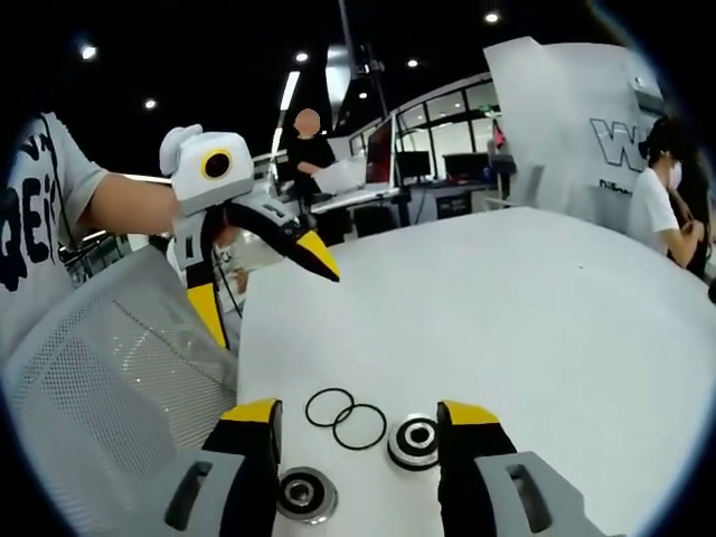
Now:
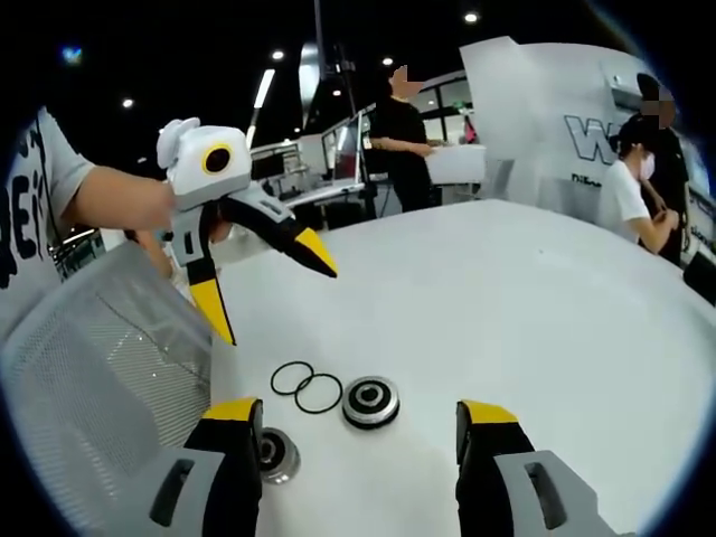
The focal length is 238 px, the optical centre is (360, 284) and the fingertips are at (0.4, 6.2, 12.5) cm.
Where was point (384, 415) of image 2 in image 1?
[433, 457]
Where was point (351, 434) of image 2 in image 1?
[397, 476]
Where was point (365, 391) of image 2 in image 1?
[415, 430]
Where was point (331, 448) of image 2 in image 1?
[373, 488]
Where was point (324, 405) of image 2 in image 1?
[367, 441]
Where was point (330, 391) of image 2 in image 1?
[373, 424]
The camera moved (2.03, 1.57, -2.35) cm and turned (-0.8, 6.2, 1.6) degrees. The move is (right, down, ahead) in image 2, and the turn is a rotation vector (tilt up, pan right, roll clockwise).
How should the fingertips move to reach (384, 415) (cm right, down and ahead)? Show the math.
Match in image 1: (433, 457)
Lens distortion: too large to triangulate
Depth by eye ≈ 14.3 cm
Right of the camera ≈ 1.6 cm
Down from the camera ≈ 8.9 cm
From the fingertips = (right, down, depth) − fingertips = (1.6, 8.9, 14.3) − (0.4, 6.2, 12.5) = (1.2, 2.7, 1.8) cm
Between the fingers? no
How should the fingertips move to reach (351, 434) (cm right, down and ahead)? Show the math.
Match in image 1: (397, 476)
Lens distortion: too large to triangulate
Depth by eye ≈ 14.6 cm
Right of the camera ≈ -0.6 cm
Down from the camera ≈ 10.8 cm
From the fingertips = (right, down, depth) − fingertips = (-0.6, 10.8, 14.6) − (0.4, 6.2, 12.5) = (-1.0, 4.6, 2.1) cm
Between the fingers? no
